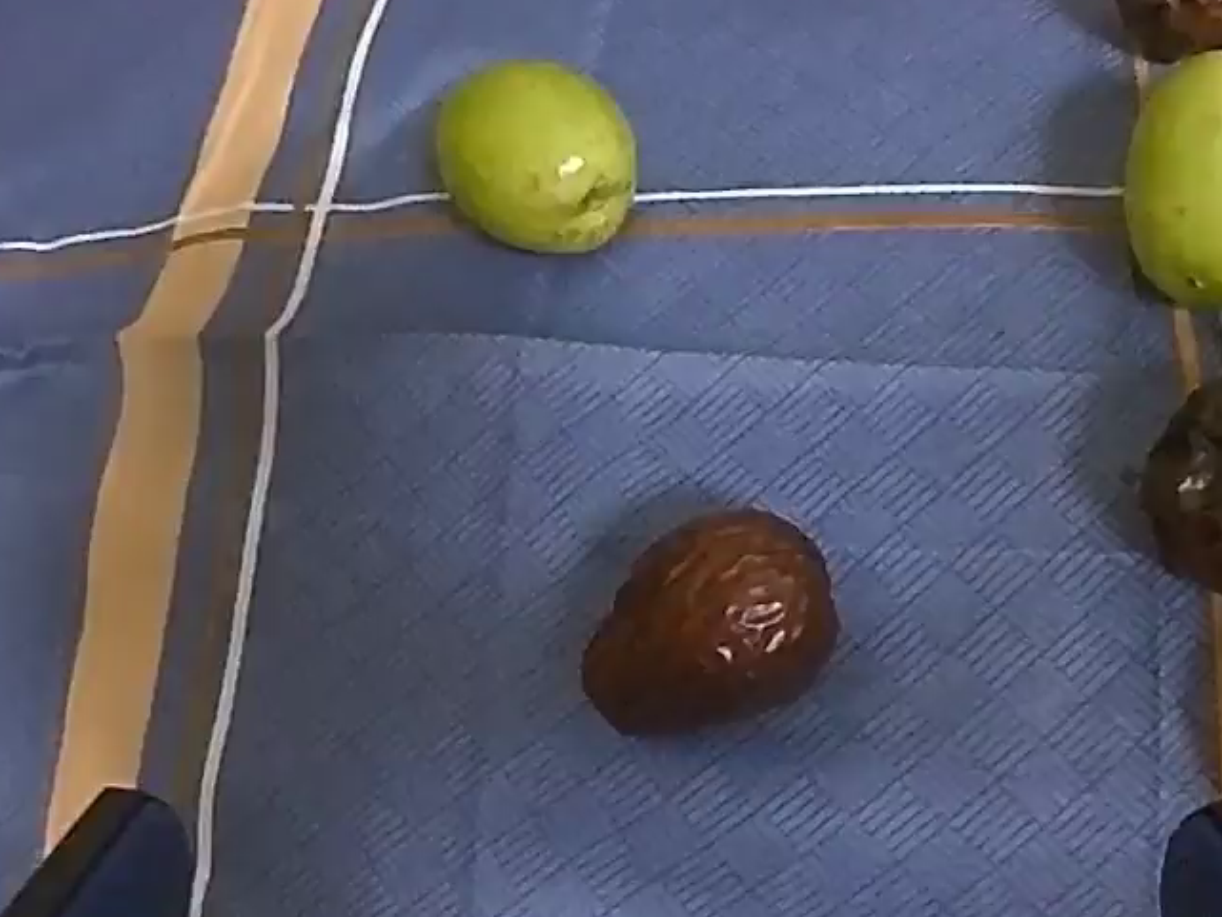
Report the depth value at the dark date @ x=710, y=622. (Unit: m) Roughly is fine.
0.18 metres.
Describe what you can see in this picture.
Several rounded, fruit-like objects are spread out on a patterned cloth, some green and some dark brown. A few of them are cut off by the right edge of the view. Dark gripper tips show in the two bottom corners.
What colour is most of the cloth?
Most of the cloth is blue.
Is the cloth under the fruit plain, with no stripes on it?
No, the cloth has stripes running across it in more than one direction.
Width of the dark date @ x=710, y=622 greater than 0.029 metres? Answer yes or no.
Yes.
